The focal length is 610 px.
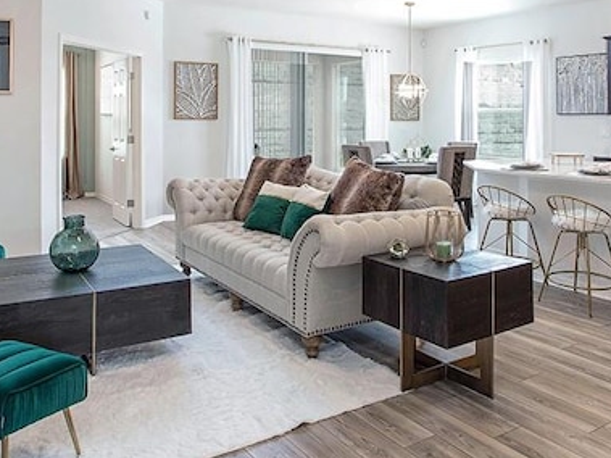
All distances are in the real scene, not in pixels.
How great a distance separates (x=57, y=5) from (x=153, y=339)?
3.61m

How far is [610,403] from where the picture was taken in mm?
3030

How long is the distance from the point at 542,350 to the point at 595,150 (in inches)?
195

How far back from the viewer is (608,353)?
12.0 feet

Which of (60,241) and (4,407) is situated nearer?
(4,407)

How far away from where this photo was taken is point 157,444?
8.34 ft

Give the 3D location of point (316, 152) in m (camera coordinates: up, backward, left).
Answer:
(1.23, -9.68, -0.17)

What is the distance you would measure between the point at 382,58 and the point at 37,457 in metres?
8.06

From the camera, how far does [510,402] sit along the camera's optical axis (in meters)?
3.02

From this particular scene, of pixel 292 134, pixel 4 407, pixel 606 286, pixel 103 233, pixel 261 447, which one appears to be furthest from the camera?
pixel 292 134

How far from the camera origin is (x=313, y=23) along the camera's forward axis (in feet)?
28.3

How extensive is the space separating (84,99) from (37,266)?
24.6 feet

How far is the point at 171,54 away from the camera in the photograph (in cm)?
747

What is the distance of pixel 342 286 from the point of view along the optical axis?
3.41 m

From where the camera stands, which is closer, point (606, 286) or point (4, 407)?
point (4, 407)

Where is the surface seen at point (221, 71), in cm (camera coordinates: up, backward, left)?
(209, -792, 112)

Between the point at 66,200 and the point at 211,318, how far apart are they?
6.61m

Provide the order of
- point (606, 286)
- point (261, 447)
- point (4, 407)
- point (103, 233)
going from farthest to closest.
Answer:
1. point (103, 233)
2. point (606, 286)
3. point (261, 447)
4. point (4, 407)

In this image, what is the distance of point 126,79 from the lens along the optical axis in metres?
7.40

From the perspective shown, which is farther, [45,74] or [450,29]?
[450,29]

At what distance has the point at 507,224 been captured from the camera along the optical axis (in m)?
5.19

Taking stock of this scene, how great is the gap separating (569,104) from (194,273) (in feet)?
17.9

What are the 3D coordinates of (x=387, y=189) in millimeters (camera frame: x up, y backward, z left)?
(249, -3785, -501)
